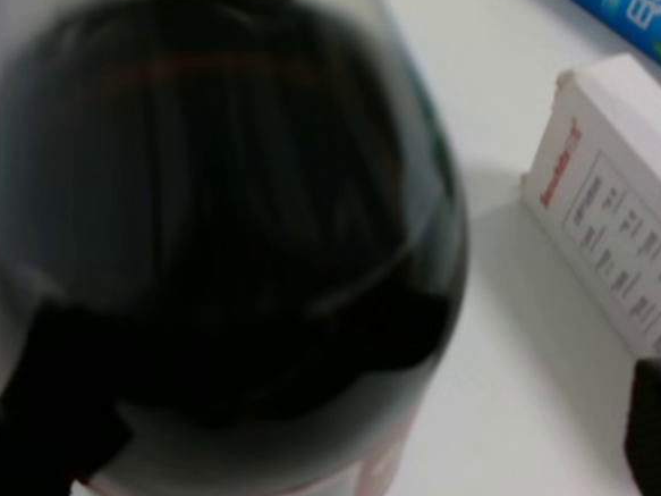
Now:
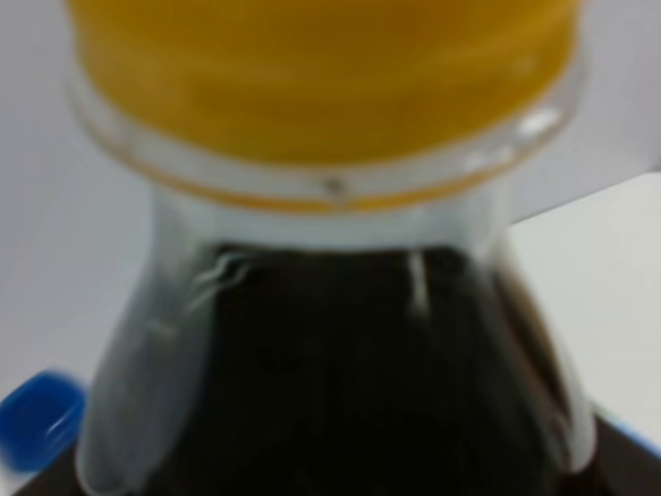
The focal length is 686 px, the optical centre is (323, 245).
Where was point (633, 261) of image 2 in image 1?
out of view
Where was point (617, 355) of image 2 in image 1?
out of view
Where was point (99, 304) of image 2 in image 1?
out of view
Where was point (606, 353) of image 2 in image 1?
out of view
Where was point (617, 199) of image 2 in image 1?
out of view
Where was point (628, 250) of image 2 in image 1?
out of view
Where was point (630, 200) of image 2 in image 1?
out of view
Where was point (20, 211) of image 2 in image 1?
out of view
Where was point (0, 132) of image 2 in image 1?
out of view
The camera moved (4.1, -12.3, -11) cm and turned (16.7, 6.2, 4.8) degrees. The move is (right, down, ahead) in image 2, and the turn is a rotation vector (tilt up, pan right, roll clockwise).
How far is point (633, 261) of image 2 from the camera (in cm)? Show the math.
Match in image 1: out of view, so can't triangulate
Depth by eye ≈ 72.5 cm
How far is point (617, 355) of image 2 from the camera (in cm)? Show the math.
Match in image 1: out of view, so can't triangulate
Depth by eye ≈ 60.8 cm
